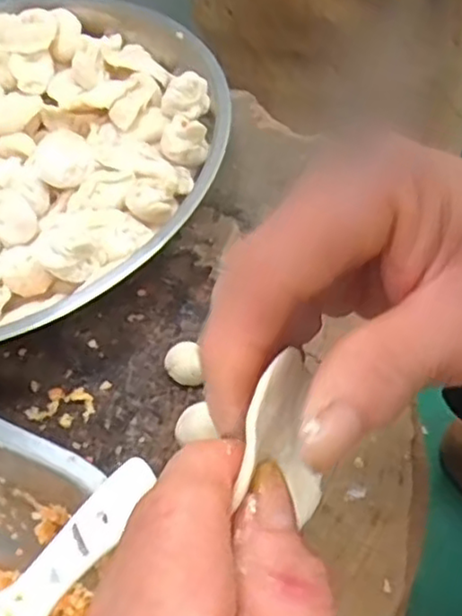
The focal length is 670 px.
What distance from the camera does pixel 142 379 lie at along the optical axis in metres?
0.315

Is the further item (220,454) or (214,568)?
(220,454)

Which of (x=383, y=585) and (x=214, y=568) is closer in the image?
(x=214, y=568)

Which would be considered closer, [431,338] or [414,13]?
[431,338]

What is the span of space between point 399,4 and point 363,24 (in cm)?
3.2

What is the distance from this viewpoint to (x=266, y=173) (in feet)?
1.259

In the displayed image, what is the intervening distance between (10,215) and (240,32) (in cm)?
33.5

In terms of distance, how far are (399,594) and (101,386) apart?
155 millimetres

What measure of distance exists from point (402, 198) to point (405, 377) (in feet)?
0.130

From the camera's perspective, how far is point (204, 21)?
23.25 inches

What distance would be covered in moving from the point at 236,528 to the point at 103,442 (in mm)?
167

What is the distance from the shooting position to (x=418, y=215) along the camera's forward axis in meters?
0.147

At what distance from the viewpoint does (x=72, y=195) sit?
34.2cm

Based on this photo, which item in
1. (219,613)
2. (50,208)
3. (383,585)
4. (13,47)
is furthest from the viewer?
(13,47)

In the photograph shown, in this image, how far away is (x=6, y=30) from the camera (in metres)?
0.403

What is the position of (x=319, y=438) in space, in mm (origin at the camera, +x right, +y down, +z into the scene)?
(18, 27, 137)

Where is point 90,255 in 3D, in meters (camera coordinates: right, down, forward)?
(-0.065, -0.024, 0.315)

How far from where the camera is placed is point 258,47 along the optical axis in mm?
576

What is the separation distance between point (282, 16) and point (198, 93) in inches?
8.68

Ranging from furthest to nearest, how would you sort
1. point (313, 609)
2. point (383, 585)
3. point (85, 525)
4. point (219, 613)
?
point (383, 585), point (85, 525), point (313, 609), point (219, 613)

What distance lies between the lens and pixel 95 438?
303mm

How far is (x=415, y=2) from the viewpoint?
0.516 metres

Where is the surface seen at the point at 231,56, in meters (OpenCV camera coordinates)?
(0.000, -0.231, 0.604)
